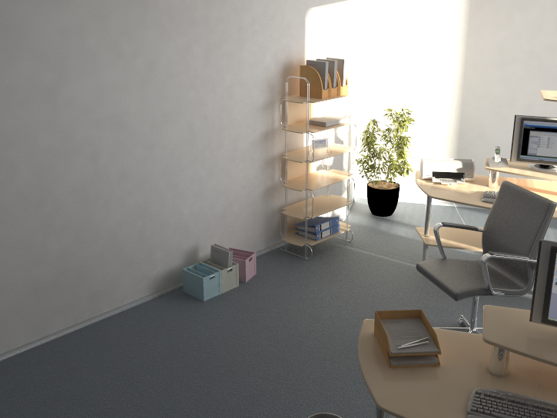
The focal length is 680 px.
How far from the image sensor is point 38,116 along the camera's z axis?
4.21 m

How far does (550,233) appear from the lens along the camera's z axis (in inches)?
258

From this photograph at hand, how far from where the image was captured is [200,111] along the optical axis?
5.18m

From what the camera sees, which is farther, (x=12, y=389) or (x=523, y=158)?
(x=523, y=158)

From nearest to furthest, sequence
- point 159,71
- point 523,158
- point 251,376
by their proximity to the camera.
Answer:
1. point 251,376
2. point 159,71
3. point 523,158

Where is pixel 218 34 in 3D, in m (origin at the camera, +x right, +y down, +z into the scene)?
(-0.46, -1.33, 5.14)

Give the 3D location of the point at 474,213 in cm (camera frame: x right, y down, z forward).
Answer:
(202, 4, 710)

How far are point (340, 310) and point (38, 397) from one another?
2170mm

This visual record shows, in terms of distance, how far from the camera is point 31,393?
4047mm

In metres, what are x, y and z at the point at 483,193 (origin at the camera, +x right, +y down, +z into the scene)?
(1.58, -0.12, 5.29)

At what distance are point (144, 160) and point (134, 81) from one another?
22.6 inches

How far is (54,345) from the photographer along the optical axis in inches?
180

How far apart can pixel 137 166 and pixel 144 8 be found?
1.10 metres

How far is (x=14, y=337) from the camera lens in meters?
4.45

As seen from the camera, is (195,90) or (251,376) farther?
(195,90)

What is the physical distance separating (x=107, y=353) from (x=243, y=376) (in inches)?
37.0

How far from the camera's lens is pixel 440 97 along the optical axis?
276 inches

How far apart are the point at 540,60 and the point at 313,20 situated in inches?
93.4

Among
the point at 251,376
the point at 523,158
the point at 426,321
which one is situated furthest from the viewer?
the point at 523,158

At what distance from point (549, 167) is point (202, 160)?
2.74 m

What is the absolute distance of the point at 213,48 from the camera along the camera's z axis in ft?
16.8

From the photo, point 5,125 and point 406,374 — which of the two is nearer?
point 406,374

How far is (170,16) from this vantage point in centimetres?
477
